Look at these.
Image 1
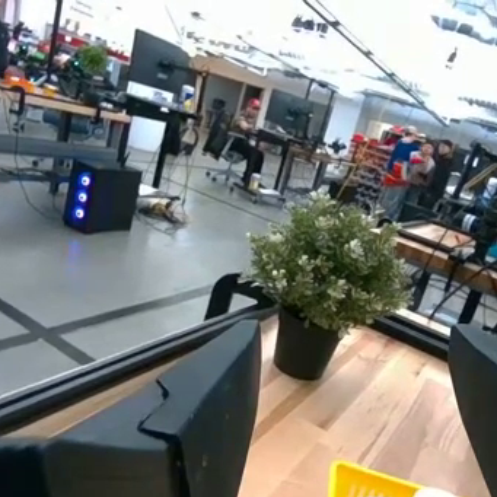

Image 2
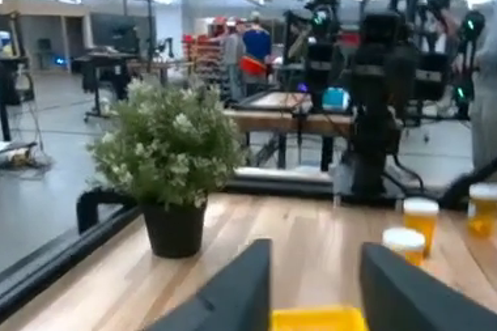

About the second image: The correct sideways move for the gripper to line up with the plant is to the left.
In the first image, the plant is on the right.
